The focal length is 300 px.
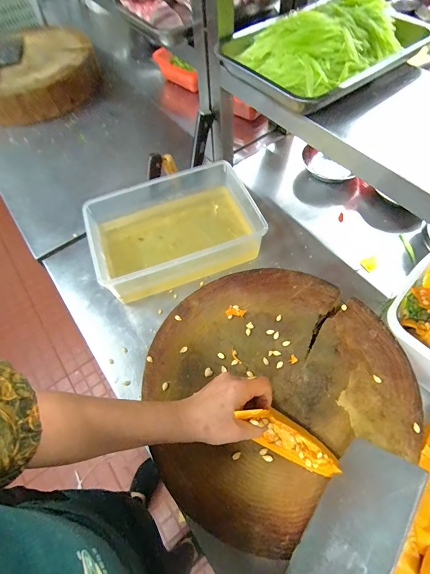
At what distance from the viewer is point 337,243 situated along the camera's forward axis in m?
0.709

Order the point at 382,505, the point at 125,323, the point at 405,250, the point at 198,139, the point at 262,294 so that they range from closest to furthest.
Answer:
the point at 382,505
the point at 262,294
the point at 125,323
the point at 405,250
the point at 198,139

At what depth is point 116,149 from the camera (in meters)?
0.971

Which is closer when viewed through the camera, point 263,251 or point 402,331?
point 402,331

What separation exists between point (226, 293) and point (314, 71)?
0.404m

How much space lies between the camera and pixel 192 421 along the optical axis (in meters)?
0.348

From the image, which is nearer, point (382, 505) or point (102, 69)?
point (382, 505)

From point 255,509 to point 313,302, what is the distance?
31.2 centimetres

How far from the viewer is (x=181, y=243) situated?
70.5 cm

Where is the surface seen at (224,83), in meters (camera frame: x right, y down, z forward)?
(0.020, -0.437, 0.653)

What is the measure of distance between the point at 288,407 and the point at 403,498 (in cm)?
16.6

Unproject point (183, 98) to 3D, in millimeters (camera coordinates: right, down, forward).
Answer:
(-109, -652, 1048)

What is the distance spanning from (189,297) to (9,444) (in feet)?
1.056

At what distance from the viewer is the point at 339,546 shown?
1.005ft

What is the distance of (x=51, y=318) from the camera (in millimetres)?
1703

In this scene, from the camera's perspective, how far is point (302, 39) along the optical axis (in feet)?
1.690

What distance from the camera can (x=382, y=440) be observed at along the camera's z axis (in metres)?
0.407

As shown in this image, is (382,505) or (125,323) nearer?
(382,505)

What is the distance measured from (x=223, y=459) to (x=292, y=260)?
1.440 feet

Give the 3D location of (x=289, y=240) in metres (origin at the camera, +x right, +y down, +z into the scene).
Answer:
(0.176, -0.110, 0.719)

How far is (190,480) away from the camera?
1.318 feet

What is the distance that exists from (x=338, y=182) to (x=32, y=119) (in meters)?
1.002

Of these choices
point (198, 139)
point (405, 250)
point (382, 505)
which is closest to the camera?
point (382, 505)
